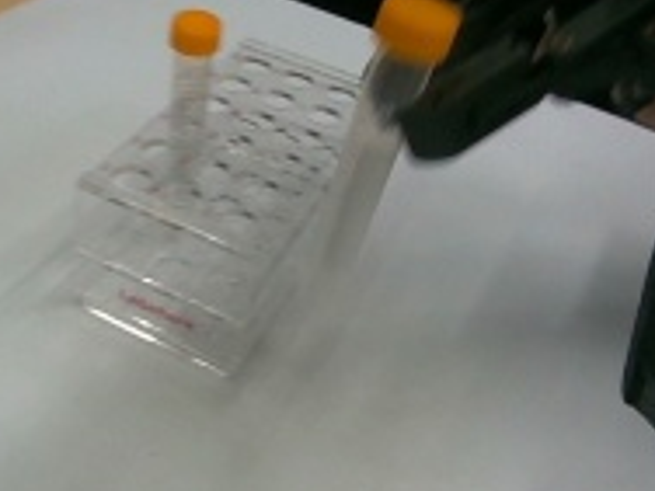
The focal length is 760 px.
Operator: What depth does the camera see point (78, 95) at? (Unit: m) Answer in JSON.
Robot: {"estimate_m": 0.462}
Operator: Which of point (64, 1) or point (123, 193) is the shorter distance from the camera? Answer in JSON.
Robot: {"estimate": "point (123, 193)"}
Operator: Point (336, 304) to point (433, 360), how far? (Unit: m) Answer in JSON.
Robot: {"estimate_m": 0.052}
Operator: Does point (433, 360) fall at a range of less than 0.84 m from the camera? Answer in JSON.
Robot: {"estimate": true}
